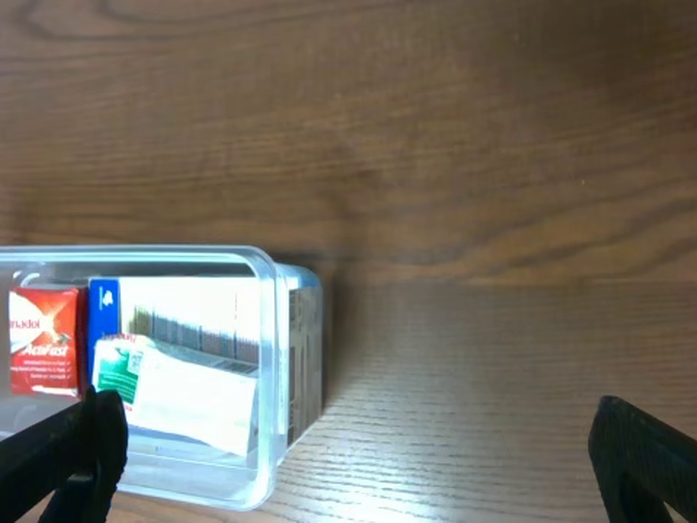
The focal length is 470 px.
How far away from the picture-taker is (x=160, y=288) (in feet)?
1.087

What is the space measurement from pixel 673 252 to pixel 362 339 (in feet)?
0.632

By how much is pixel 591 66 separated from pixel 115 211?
362 millimetres

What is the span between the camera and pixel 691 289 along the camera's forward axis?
0.847ft

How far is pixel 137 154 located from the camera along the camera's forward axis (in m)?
0.382

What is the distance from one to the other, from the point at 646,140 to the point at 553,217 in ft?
0.219

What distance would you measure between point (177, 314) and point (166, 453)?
0.089 metres

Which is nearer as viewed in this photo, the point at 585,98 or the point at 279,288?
the point at 279,288

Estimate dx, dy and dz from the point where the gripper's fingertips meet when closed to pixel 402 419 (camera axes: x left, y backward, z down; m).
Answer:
(-0.034, -0.212, 0.068)

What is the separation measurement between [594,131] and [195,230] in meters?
0.283

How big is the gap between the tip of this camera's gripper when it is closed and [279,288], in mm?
155

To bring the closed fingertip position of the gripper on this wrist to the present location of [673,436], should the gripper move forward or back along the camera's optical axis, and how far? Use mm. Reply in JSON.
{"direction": "back", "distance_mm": 22}

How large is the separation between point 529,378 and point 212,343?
0.204m

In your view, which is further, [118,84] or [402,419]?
[118,84]

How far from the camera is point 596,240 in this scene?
10.80 inches

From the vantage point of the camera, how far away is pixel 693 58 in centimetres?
26.2

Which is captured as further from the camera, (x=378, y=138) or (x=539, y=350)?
(x=378, y=138)

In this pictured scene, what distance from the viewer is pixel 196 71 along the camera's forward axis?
0.366 m

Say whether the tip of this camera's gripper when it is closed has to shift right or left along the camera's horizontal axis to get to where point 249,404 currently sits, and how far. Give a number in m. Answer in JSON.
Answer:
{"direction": "left", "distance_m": 0.060}

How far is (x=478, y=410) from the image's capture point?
293 mm

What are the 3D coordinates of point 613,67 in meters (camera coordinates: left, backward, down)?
(-0.158, -0.275, -0.115)

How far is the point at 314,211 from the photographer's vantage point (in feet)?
1.089

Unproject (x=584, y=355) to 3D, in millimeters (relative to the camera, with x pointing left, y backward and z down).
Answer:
(-140, -275, 55)

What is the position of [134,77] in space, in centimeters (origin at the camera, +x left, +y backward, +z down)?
(17.5, -38.5, -15.0)

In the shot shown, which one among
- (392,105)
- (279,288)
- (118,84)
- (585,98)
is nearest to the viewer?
(279,288)

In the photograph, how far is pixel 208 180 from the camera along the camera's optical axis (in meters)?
0.360

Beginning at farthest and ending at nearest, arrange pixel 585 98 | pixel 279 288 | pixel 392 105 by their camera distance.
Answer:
pixel 392 105 → pixel 585 98 → pixel 279 288
